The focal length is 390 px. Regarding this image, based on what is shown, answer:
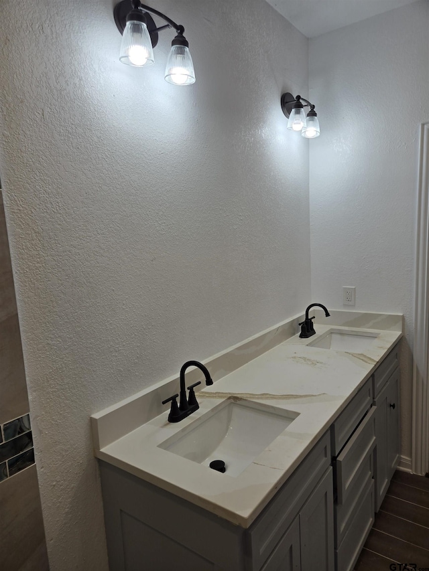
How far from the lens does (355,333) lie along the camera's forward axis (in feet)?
7.72

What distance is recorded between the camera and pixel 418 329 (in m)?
2.21

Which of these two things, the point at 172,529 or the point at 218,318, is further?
the point at 218,318

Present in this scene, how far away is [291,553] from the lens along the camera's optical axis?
114 centimetres

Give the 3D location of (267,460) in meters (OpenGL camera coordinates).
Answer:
(0.15, -0.49, -1.10)

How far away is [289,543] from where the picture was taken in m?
1.12

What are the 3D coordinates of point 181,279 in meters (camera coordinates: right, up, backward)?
(-0.13, 0.02, -1.51)

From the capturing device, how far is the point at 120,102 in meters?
1.24

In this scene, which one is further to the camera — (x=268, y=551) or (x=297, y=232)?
(x=297, y=232)

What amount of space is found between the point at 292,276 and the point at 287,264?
97 millimetres

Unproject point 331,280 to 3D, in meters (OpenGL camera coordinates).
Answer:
(0.75, 0.03, -2.50)

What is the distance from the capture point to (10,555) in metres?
0.96

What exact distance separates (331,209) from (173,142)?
1.34m

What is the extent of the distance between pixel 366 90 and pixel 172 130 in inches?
56.1

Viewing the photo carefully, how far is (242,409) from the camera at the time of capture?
1495 millimetres

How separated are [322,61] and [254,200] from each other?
44.6 inches

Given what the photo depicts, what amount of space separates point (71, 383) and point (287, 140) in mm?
1782

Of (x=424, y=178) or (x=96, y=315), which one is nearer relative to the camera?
(x=96, y=315)

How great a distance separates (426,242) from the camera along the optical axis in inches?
83.7

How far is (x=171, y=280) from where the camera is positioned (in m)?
1.47

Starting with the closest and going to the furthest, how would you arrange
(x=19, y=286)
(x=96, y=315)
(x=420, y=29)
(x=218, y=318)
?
1. (x=19, y=286)
2. (x=96, y=315)
3. (x=218, y=318)
4. (x=420, y=29)

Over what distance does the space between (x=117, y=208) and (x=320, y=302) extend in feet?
5.57

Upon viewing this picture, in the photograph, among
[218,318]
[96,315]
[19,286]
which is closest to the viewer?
[19,286]
